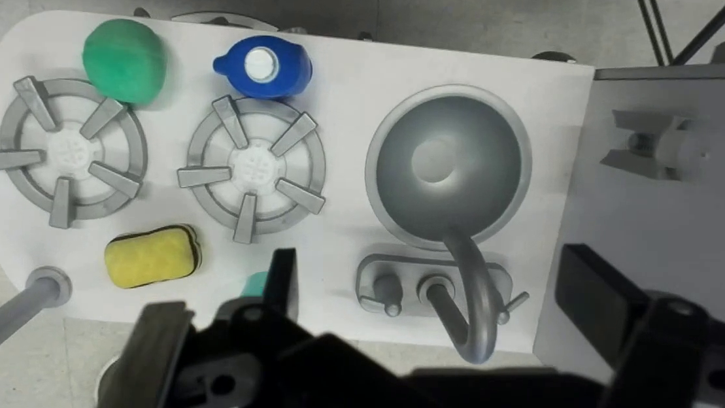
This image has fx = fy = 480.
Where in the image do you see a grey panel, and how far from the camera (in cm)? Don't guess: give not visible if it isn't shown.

(637,221), 38 cm

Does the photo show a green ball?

Yes.

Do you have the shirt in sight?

No.

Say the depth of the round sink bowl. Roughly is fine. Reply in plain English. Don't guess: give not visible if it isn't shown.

Estimated at 47 cm.

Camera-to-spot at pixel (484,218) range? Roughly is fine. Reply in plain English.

The spot at pixel (484,218) sits about 48 cm away.

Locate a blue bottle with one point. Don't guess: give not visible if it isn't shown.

(291,67)

